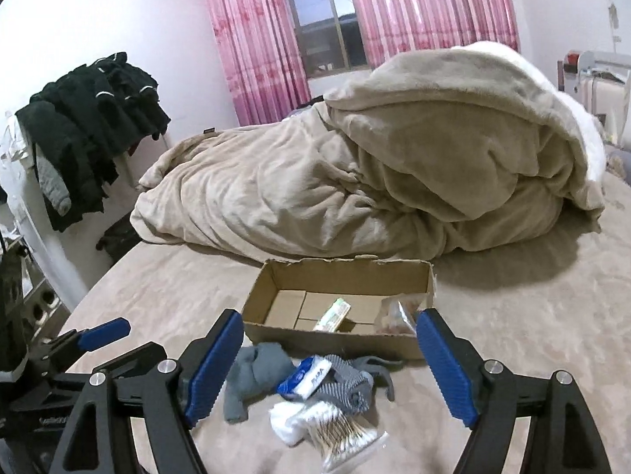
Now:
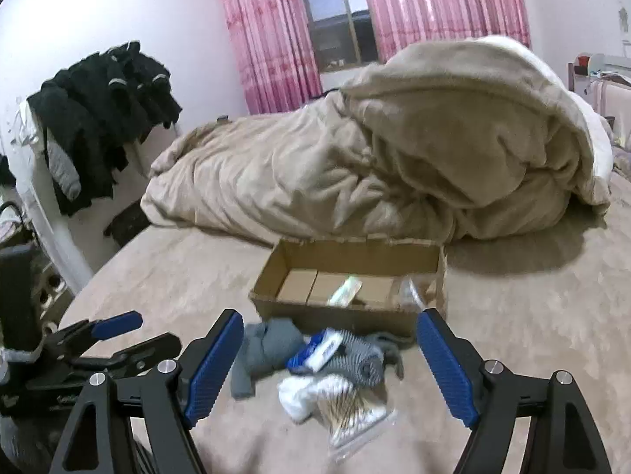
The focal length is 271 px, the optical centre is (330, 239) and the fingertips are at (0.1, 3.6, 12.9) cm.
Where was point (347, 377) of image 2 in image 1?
[336, 404]
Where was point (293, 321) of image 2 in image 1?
[282, 346]
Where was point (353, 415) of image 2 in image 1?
[343, 439]
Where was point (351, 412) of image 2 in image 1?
[341, 437]
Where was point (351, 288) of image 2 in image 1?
[340, 311]
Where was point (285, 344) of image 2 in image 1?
[275, 369]
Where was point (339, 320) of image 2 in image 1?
[328, 344]
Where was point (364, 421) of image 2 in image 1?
[355, 445]
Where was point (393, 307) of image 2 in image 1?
[382, 329]
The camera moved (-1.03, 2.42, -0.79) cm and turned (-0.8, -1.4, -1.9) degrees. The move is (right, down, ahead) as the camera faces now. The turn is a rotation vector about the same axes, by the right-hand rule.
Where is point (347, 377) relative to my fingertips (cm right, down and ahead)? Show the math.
Same point in image 1: (336, 404)
Lens distortion: too large to triangulate
Depth ≈ 24.4 cm
Right of the camera ≈ 1.7 cm
Down from the camera ≈ 13.8 cm
Offset = (right, down, depth) − fingertips = (1.7, 13.8, 24.4) − (0.1, 3.6, 12.9) = (1.6, 10.2, 11.5) cm
Is that point where the fingertips would close? no
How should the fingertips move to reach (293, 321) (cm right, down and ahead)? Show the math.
Same point in image 1: (282, 346)
Lens distortion: too large to triangulate
Depth ≈ 35.7 cm
Right of the camera ≈ -5.0 cm
Down from the camera ≈ 11.3 cm
Offset = (right, down, depth) − fingertips = (-5.0, 11.3, 35.7) − (0.1, 3.6, 12.9) = (-5.1, 7.7, 22.8) cm
Is that point where the fingertips would close? no
